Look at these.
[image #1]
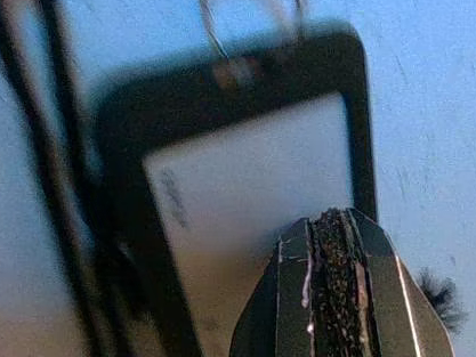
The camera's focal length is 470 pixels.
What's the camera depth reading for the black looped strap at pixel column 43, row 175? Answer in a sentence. The distance from the camera to the black looped strap at pixel column 43, row 175 is 9.5 centimeters.
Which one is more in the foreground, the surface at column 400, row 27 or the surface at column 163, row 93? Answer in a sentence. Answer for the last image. Checking the surface at column 400, row 27 against the surface at column 163, row 93, the one with less depth is the surface at column 163, row 93.
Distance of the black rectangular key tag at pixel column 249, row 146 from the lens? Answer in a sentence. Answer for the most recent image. The photo places the black rectangular key tag at pixel column 249, row 146 at a depth of 10.2 centimeters.
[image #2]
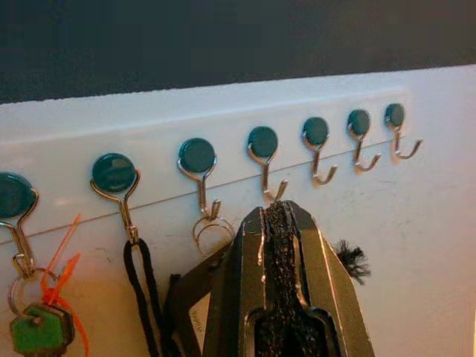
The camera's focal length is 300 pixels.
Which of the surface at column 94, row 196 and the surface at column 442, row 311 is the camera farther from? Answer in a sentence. Comparing the surface at column 94, row 196 with the surface at column 442, row 311, the object at greater depth is the surface at column 442, row 311.
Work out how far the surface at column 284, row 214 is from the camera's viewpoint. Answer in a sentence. From the lens, the surface at column 284, row 214 is about 9.1 centimeters away.
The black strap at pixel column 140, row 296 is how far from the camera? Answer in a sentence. The camera is separated from the black strap at pixel column 140, row 296 by 14.9 centimeters.
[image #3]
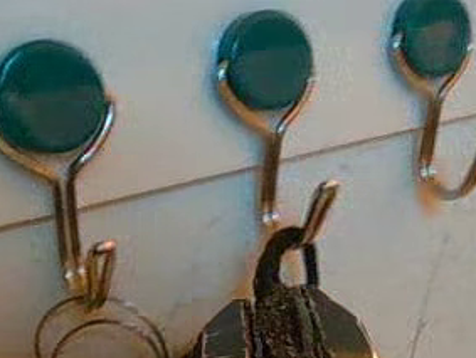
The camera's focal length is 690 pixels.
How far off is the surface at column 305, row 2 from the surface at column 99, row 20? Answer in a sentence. The surface at column 99, row 20 and the surface at column 305, row 2 are 4.2 centimeters apart.
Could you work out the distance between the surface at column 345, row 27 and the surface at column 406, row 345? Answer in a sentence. The real-world distance between the surface at column 345, row 27 and the surface at column 406, row 345 is approximately 7.4 centimeters.
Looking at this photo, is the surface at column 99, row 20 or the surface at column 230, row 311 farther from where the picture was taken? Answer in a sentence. Comparing how far the surface at column 99, row 20 and the surface at column 230, row 311 are from the camera, the farther is the surface at column 99, row 20.
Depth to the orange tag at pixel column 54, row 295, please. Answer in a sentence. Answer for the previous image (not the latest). From the lens, the orange tag at pixel column 54, row 295 is about 13.1 centimeters away.
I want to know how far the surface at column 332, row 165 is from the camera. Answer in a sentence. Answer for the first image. The surface at column 332, row 165 appears at a camera distance of 11.2 centimeters.
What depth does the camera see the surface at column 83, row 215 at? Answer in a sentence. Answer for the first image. The camera sees the surface at column 83, row 215 at a depth of 9.8 centimeters.
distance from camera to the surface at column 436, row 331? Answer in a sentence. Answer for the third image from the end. The surface at column 436, row 331 has a depth from the camera of 6.7 centimeters.
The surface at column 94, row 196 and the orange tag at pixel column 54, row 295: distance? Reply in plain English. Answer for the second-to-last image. Straight-line distance, the surface at column 94, row 196 to the orange tag at pixel column 54, row 295: 4.6 centimeters.
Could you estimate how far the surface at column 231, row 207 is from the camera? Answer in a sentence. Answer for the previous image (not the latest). Judging by eye, the surface at column 231, row 207 is 17.2 centimeters from the camera.
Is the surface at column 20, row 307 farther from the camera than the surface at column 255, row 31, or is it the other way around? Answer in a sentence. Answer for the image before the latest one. Given the surface at column 20, row 307 and the surface at column 255, row 31, the farther one from the lens is the surface at column 255, row 31.
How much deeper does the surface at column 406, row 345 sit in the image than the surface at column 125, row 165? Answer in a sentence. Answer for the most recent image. Measured from the camera, the surface at column 406, row 345 sits behind the surface at column 125, row 165 by 4.2 centimeters.
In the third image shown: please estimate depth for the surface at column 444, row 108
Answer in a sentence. The surface at column 444, row 108 appears at a camera distance of 15.6 centimeters.
